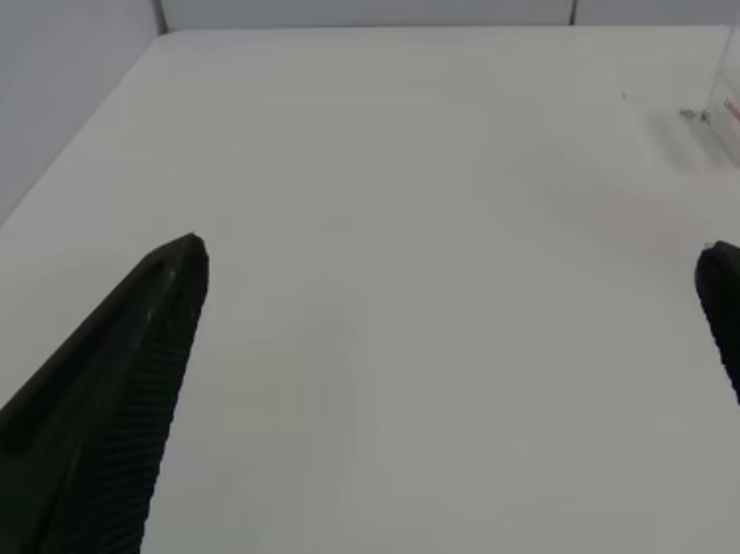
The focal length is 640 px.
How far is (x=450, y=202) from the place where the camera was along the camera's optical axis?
400mm

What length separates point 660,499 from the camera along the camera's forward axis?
246 millimetres

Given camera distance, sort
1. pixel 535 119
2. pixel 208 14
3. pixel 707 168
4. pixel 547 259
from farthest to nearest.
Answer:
pixel 208 14 > pixel 535 119 > pixel 707 168 > pixel 547 259

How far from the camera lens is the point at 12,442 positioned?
0.246 feet

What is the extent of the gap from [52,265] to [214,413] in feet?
0.510

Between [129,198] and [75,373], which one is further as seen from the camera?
[129,198]

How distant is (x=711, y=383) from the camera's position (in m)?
0.286

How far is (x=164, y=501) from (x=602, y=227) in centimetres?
27.7

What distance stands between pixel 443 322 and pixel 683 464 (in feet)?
0.414

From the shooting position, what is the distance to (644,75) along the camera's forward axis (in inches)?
20.55

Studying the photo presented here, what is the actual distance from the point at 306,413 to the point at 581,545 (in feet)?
0.412

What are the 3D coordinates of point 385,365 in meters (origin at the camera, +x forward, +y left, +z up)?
(0.304, -0.008, -0.042)

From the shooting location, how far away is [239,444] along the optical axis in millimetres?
276

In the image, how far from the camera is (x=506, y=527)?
0.242 meters

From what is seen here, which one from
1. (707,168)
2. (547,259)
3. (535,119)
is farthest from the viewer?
(535,119)

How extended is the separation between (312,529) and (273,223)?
0.198 meters

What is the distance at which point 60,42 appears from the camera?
457mm

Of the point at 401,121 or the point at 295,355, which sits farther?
the point at 401,121

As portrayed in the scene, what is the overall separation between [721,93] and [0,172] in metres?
0.492

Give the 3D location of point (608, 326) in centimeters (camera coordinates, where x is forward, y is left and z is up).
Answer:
(31.6, -12.0, -2.5)

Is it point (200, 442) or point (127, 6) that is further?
point (127, 6)

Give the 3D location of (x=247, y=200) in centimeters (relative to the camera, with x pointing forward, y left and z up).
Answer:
(41.2, 7.8, 4.9)

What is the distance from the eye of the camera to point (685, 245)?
359 millimetres
